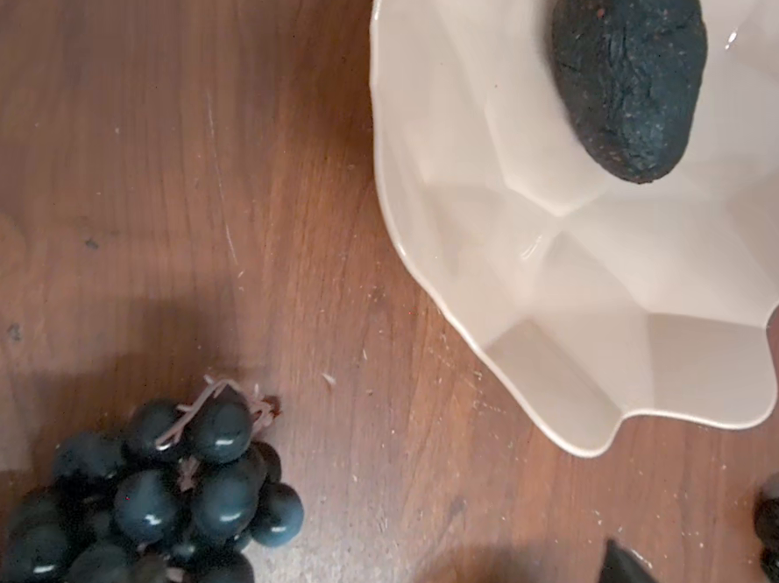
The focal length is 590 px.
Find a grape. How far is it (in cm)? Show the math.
Pixel: (142, 517)
Opposite edges: (129, 475), (160, 538)
Size in pixels = sqrt((160 - 129)^2 + (538 - 475)^2) = 70 px
Actual size ≈ 1.8 cm
Distance = focal length * actual size / size in pixels = 590 * 1.8 / 70 = 15.2 cm
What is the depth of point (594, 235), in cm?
26.4
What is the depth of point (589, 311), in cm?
25.0
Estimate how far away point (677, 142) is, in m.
0.24
